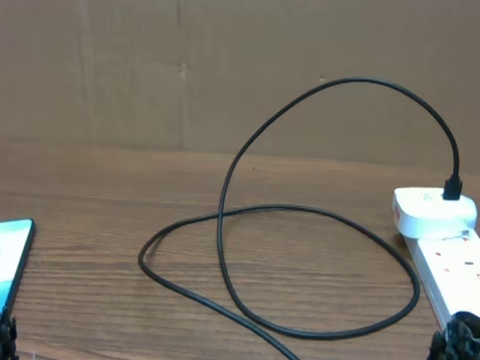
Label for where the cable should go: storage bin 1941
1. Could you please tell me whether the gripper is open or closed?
It looks open.
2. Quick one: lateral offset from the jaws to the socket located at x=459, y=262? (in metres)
0.189 m to the right
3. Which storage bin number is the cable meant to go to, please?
The cable should go to storage bin 1941.
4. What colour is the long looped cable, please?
Black.
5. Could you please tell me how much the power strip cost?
Sorry, the photo can't show that.
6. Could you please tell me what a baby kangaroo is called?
A baby kangaroo is called a joey.
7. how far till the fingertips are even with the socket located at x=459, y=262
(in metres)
about 0.232 m
